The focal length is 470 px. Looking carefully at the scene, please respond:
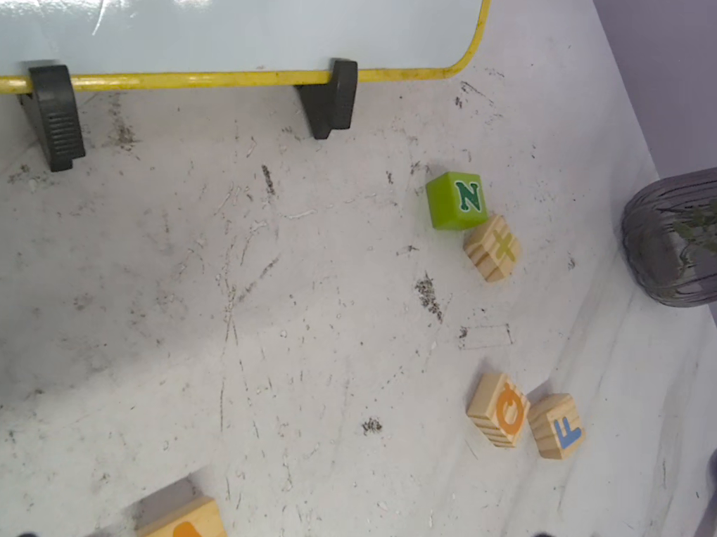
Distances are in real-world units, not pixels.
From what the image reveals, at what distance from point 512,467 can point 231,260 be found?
0.211 metres

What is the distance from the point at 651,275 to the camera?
0.436 metres

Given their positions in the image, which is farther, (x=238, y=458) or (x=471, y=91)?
(x=471, y=91)

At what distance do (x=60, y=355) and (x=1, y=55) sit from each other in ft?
0.342

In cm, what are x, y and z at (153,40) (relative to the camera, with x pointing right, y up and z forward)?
(-8.4, 8.6, 18.7)

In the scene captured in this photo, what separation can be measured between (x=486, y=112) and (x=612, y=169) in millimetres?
164

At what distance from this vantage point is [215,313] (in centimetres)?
21.2

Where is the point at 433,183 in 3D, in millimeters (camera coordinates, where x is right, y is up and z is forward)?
(44, 49, 312)

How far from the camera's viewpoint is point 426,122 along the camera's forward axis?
1.090 feet

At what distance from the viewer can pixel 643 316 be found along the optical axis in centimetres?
43.9

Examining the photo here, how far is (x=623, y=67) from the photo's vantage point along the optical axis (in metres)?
0.574

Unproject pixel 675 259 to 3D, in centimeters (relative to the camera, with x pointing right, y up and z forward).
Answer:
(25.0, 0.5, 42.5)

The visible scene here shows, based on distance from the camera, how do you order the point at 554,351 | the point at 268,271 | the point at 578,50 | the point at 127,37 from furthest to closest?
the point at 578,50
the point at 554,351
the point at 268,271
the point at 127,37

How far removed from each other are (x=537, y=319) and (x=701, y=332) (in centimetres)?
24.2

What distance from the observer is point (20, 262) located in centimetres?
16.9

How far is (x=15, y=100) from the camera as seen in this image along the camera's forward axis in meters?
0.181

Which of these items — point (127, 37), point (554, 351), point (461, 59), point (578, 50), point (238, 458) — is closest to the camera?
point (127, 37)

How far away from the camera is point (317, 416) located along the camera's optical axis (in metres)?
0.231

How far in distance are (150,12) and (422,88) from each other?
199 millimetres

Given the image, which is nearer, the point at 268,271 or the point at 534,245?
the point at 268,271

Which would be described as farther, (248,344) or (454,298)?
(454,298)

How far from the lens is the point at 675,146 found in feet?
1.840

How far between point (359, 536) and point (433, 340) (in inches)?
4.37
